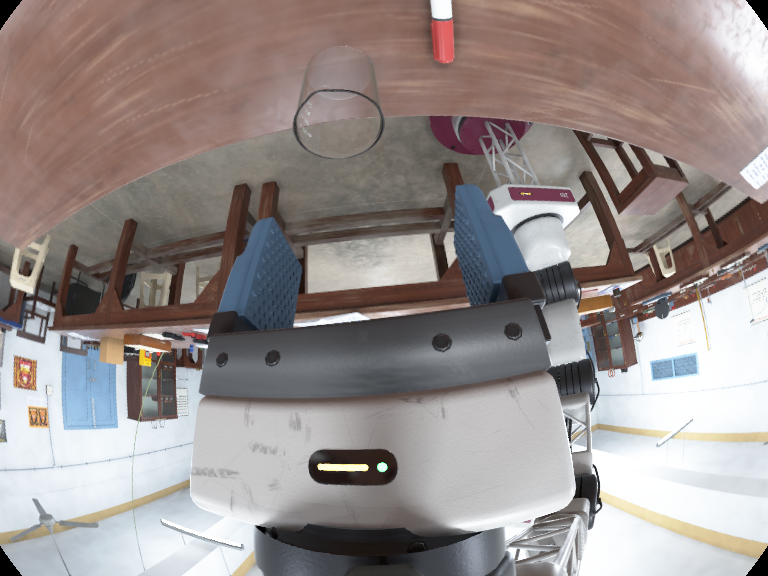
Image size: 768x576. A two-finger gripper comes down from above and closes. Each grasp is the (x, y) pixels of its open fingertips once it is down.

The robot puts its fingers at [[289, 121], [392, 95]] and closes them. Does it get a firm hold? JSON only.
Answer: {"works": true}

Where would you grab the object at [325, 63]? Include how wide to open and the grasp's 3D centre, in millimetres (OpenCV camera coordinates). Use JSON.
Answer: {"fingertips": [[285, 109], [392, 108]], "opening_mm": 90, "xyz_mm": [-37, -150, 196]}

